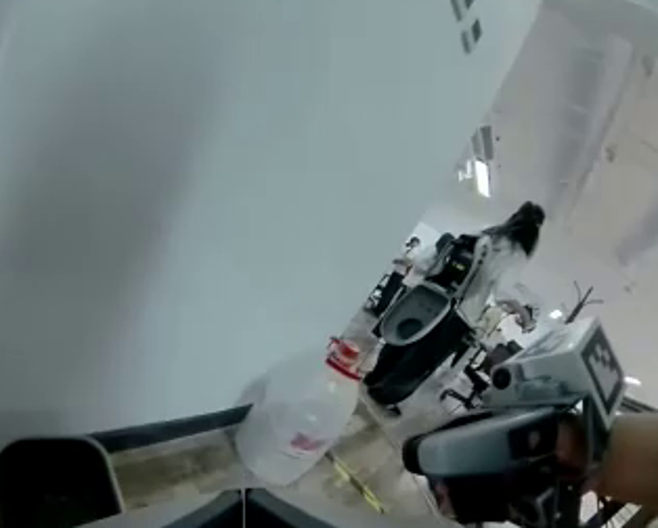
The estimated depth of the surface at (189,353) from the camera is 0.649 m.
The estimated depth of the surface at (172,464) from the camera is 0.681 m.
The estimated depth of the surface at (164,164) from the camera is 0.418 m.
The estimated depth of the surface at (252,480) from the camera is 0.810 m.
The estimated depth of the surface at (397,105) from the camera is 0.760 m.
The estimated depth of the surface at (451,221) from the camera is 5.146 m.
